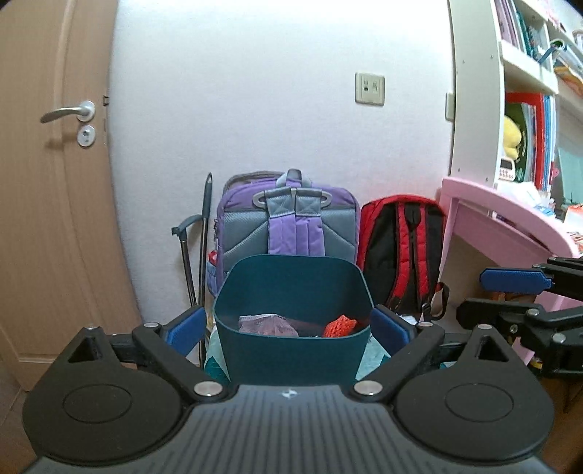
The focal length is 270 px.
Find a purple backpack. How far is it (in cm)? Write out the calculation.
Location: (266, 211)
Opposite edges: (214, 237), (358, 204)
Size in pixels = √((358 − 214)² + (237 − 204)²) = 148 px
Physical size ≈ 30.8 cm
Depth = focal length × physical size ÷ size in pixels = 270 × 30.8 ÷ 148 = 56.2 cm
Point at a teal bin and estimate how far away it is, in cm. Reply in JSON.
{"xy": [312, 290], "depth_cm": 53.6}
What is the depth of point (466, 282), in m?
0.908
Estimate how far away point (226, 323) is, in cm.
41.5
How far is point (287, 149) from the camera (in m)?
0.687
